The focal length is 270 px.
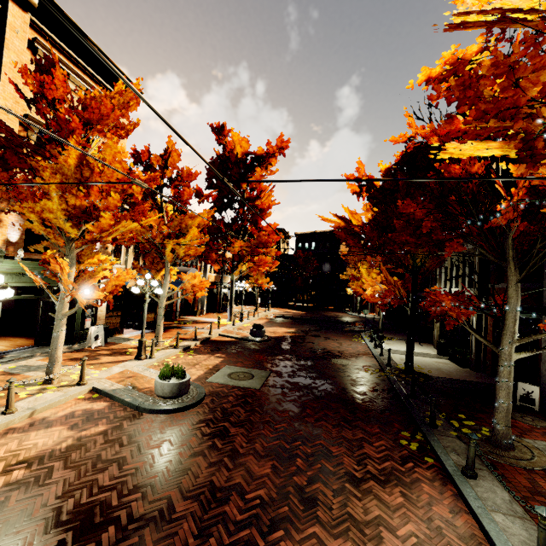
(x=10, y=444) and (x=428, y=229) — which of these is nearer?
(x=10, y=444)

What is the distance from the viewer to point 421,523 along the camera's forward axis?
453 cm

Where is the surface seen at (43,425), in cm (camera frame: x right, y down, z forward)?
(-555, 368, 659)

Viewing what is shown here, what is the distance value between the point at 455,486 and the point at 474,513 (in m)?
0.72

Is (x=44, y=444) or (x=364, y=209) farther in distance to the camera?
(x=364, y=209)

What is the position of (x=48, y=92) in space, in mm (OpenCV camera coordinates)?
(-6285, -5045, 7633)

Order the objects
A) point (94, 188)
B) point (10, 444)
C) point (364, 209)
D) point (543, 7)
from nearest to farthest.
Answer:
point (543, 7)
point (10, 444)
point (94, 188)
point (364, 209)

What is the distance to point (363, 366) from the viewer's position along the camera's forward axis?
13531 mm

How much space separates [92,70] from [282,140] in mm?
14327

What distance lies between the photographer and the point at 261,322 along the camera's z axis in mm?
26281

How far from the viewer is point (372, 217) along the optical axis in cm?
2256

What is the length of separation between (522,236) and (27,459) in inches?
513

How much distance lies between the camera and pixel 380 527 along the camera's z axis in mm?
4391

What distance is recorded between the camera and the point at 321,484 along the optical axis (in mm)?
5266

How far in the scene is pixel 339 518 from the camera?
4520 mm

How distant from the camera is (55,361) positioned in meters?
8.67

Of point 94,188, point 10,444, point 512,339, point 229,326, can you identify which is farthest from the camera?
point 229,326

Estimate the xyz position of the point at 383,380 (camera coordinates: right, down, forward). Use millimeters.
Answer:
(4723, 4578, 11672)

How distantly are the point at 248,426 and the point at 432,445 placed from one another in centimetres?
454

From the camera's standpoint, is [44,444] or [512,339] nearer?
[44,444]

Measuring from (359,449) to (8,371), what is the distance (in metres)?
11.6

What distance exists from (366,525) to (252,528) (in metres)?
1.85

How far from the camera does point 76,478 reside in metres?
4.99
